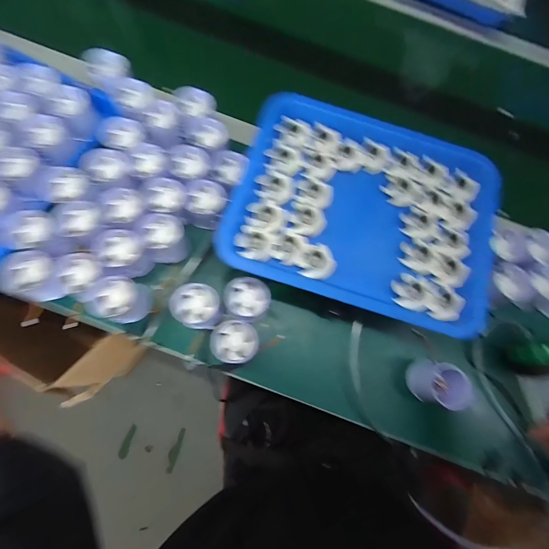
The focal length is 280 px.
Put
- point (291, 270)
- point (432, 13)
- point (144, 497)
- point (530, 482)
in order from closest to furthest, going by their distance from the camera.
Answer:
point (291, 270), point (530, 482), point (432, 13), point (144, 497)

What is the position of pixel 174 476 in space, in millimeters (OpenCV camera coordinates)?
(-343, 697, 963)

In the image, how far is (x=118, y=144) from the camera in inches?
15.70

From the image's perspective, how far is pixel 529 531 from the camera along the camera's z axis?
17.54 inches

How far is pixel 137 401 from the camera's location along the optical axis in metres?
1.034

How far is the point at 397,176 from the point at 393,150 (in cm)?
3.7

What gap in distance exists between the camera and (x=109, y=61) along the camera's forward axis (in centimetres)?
42.5

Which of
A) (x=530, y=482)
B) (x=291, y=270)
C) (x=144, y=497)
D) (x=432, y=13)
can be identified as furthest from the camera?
(x=144, y=497)

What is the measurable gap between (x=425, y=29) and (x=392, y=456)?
39.35 inches

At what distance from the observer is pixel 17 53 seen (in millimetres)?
429

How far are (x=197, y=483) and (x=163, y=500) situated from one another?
11.8 cm

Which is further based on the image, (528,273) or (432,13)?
(432,13)

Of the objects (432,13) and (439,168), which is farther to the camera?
(432,13)

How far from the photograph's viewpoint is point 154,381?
41.49 inches

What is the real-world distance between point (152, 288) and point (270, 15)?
77.0 cm

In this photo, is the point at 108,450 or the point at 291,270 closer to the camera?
the point at 291,270

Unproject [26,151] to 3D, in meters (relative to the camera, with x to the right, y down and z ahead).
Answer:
(-0.344, -0.170, 0.387)

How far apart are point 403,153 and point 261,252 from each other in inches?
9.75

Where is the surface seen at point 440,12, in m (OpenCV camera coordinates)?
(0.392, -0.618, 0.660)

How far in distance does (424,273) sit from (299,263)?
6.45 inches

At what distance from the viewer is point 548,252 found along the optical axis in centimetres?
41.5

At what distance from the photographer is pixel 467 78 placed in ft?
2.586

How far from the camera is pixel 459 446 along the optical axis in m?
0.387
